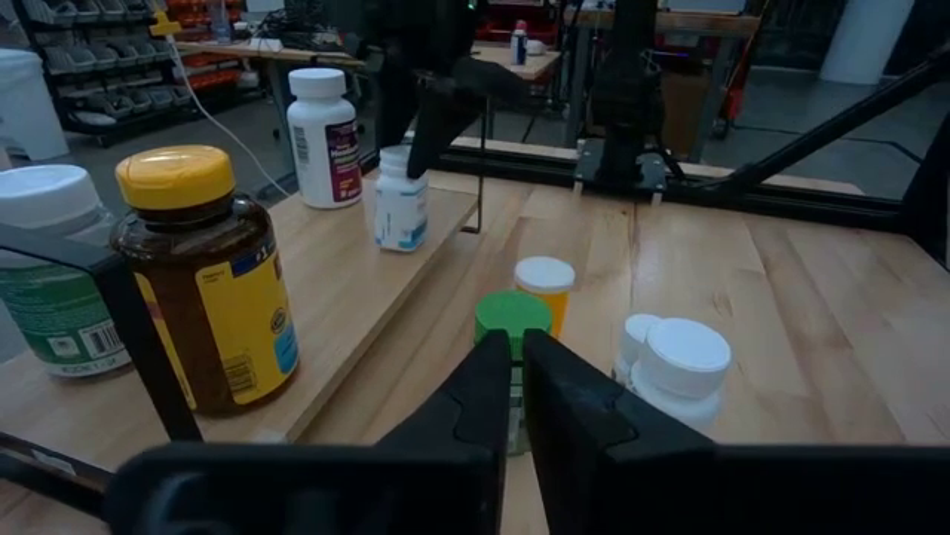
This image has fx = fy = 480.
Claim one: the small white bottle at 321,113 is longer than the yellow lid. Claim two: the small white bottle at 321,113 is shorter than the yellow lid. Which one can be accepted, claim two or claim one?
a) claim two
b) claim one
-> b) claim one
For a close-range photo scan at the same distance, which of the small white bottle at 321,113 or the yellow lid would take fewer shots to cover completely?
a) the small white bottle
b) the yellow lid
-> b) the yellow lid
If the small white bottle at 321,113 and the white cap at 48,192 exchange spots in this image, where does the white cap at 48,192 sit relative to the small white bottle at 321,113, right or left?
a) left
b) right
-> b) right
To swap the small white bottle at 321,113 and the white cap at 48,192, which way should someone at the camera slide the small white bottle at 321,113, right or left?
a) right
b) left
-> b) left
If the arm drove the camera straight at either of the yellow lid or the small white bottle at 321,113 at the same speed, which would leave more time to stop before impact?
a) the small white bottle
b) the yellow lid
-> a) the small white bottle
